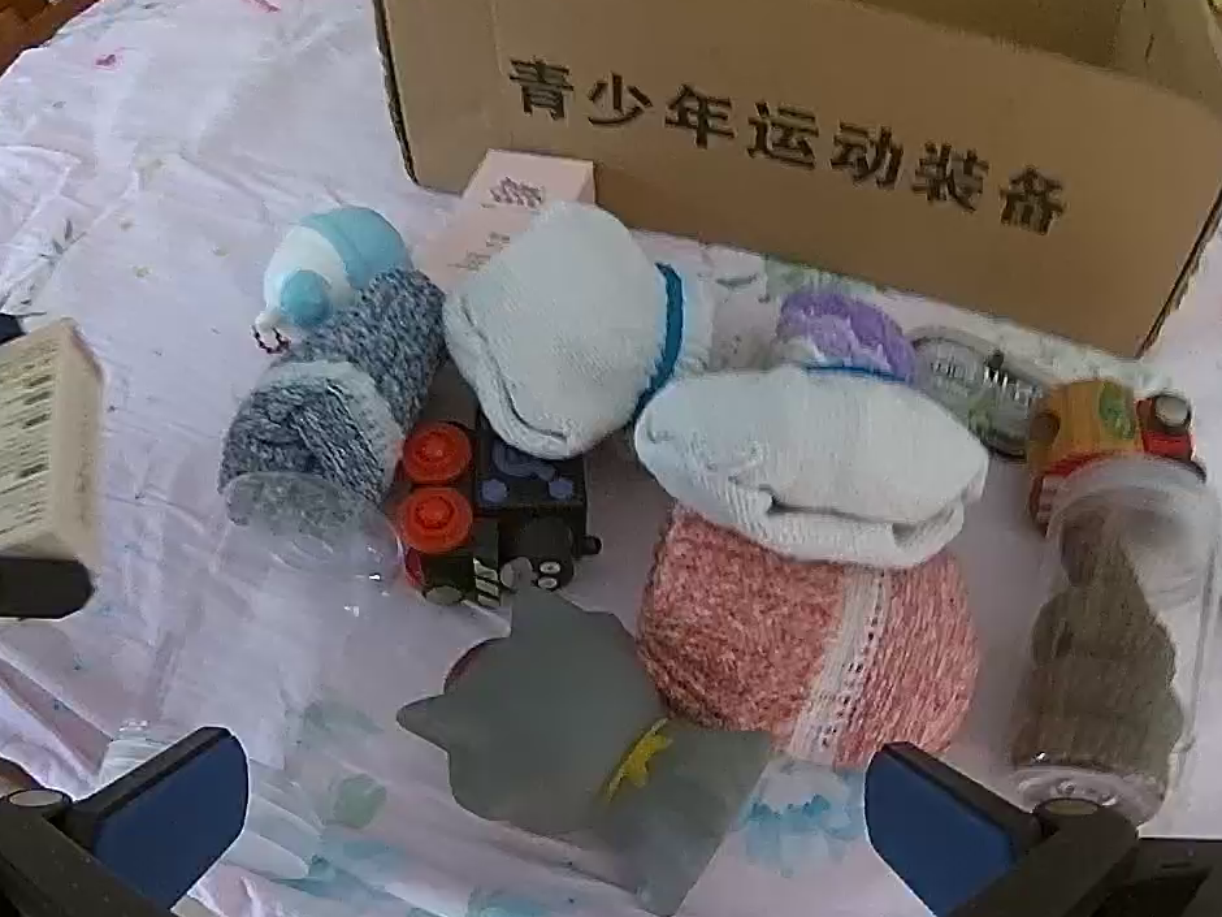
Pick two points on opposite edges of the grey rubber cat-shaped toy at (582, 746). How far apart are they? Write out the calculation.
Actual span ≈ 4.6 cm
Edges: (524, 831), (641, 661)
Span in the image = √((641 - 524)² + (831 - 661)²) = 206 px
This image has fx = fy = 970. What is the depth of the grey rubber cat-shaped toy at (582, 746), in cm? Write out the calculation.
Distance from the camera = focal length × actual span / span in the image = 970 × 4.6 / 206 = 21.7 cm
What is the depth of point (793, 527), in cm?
20.8
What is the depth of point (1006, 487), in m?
0.274
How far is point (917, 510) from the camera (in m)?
0.211
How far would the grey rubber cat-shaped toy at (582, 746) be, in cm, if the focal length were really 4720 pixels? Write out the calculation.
Distance from the camera = focal length × actual span / span in the image = 4720 × 4.6 / 206 = 105.4 cm
